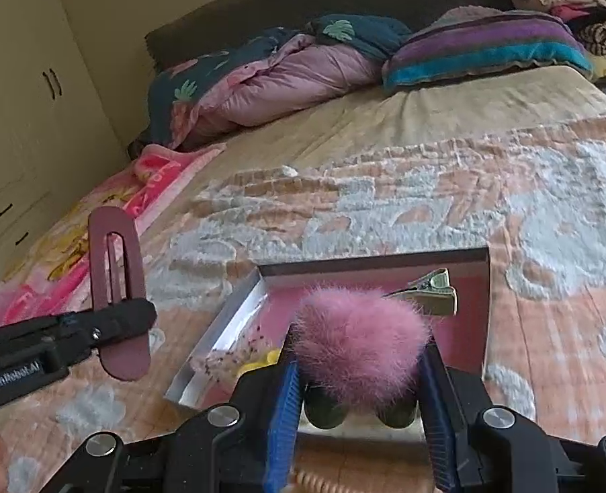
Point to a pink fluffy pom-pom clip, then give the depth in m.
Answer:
(361, 353), 0.105 m

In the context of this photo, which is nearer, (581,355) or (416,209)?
(581,355)

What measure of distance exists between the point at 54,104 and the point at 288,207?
2.523 m

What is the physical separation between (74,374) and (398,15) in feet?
6.284

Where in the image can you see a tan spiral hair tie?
(334, 489)

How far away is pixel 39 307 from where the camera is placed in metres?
0.806

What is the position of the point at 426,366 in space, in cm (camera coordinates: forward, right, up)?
(10.0, 3.1, -3.1)

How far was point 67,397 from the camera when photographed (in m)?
0.511

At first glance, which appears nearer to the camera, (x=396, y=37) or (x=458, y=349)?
(x=458, y=349)

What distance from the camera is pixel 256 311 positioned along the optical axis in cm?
52.3

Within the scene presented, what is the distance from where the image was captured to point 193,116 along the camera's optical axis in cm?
138.6

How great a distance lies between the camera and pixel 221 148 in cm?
135.4

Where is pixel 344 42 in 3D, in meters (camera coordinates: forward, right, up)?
(1.261, 0.122, 0.681)

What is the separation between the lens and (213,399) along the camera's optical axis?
1.361ft

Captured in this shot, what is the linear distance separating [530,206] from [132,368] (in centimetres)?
49.2

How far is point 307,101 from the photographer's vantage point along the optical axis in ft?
4.474

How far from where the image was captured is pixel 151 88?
1.507m

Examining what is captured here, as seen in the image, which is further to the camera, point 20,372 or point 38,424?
point 38,424

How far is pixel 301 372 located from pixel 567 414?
25.8 centimetres
